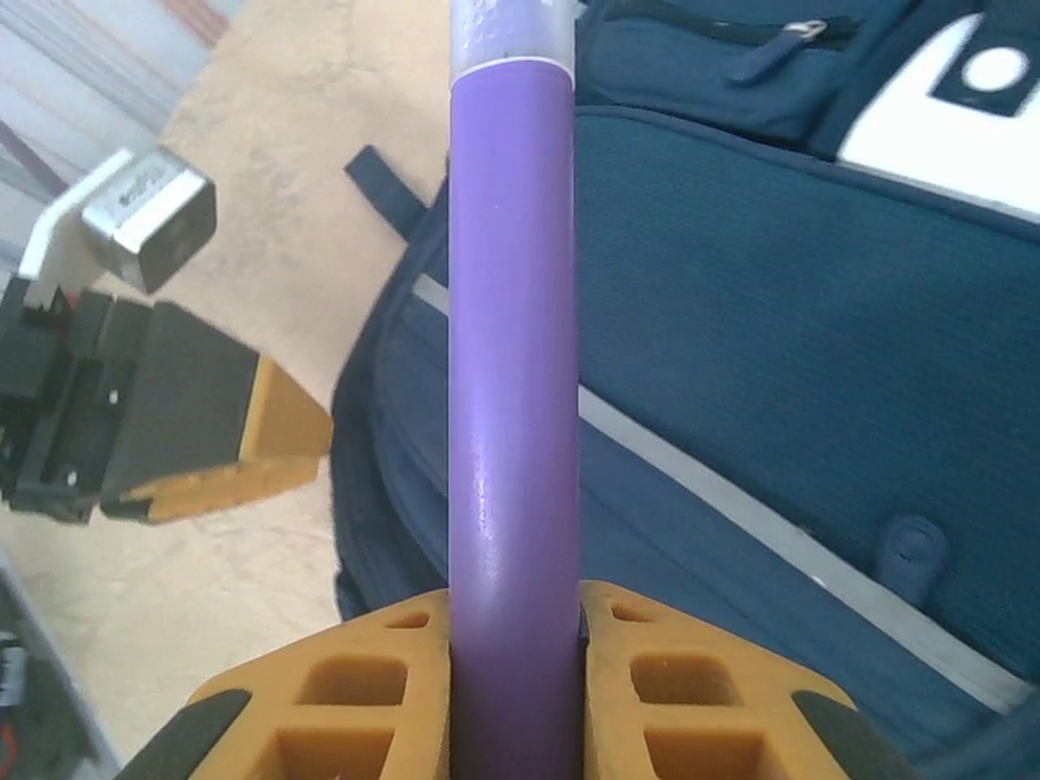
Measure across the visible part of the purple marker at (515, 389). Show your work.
Actual span: about 1.4 cm
Edge pixels: (449, 390), (577, 389)
Apparent span = sqrt((577 - 449)^2 + (390 - 389)^2) = 128 px
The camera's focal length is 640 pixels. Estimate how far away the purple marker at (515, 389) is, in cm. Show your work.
Distance = focal length * actual span / apparent span = 640 * 1.4 / 128 = 7.0 cm
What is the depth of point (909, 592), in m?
0.162
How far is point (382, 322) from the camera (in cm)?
29.4
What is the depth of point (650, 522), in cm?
19.6
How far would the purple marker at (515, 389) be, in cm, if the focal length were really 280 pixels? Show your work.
Distance = focal length * actual span / apparent span = 280 * 1.4 / 128 = 3.1 cm
